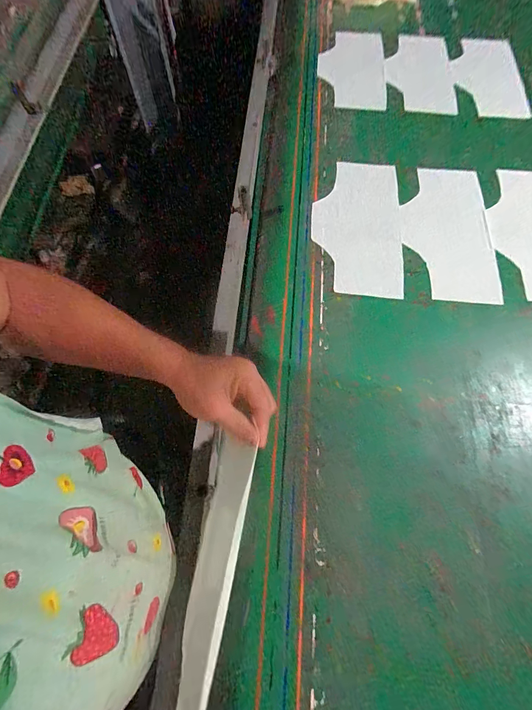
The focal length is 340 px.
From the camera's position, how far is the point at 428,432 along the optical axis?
1.657 feet

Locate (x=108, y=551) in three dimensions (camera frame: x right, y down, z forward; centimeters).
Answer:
(-13.5, 16.8, 29.1)

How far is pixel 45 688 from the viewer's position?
0.240 m

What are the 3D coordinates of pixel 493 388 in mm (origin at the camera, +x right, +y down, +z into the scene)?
(355, 52, 534)

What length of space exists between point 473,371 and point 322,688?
46.9 cm

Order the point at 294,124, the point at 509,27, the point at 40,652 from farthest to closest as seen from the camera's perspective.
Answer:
the point at 509,27
the point at 294,124
the point at 40,652

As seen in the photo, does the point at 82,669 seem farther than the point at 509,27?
No

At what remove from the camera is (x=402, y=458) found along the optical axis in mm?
493

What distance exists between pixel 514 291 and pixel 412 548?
47.6 centimetres

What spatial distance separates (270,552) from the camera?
447mm

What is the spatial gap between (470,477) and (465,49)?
118.7 cm

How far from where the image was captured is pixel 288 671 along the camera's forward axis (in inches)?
15.75

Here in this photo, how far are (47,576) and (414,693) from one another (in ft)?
1.422

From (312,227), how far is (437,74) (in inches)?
29.68

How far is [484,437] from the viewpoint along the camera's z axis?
0.506 meters

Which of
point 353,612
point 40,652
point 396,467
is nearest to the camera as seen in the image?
point 40,652

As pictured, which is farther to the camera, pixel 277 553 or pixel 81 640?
pixel 277 553

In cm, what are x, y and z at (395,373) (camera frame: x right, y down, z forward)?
(20.6, 3.0, 54.4)

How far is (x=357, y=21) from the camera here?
105.5cm

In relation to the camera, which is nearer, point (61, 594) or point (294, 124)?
point (61, 594)

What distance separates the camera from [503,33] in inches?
40.59

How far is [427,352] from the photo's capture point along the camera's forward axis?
0.559 metres

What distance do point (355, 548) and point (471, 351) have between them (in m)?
0.356
